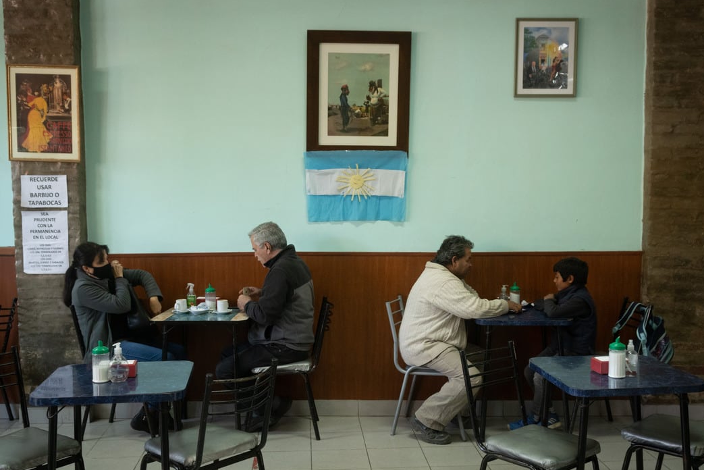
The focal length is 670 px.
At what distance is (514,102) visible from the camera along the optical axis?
490 cm

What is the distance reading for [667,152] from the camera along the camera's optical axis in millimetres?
4766

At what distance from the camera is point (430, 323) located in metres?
4.38

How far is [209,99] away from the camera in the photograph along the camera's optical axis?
15.9 feet

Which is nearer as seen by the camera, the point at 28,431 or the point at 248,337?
the point at 28,431

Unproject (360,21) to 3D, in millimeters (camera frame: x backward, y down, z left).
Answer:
(-4828, -1536, -59)

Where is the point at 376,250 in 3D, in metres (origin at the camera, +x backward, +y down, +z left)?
(-4.96, 0.12, -0.19)

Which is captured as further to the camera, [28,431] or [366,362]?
[366,362]

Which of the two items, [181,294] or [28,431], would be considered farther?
[181,294]

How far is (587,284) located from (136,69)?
12.0 ft

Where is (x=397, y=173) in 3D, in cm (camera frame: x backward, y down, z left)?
(-488, -45, -33)

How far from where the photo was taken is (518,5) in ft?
15.9

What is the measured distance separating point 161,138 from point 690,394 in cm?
430

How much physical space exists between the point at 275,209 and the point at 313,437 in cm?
164

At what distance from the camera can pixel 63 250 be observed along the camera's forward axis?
15.5 ft

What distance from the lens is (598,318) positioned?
16.2ft

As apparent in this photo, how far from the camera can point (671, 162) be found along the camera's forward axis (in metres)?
4.76

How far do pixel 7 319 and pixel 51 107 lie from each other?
1601mm

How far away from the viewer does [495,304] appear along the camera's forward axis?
432 centimetres

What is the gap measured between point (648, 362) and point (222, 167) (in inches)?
123

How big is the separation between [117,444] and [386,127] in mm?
2837
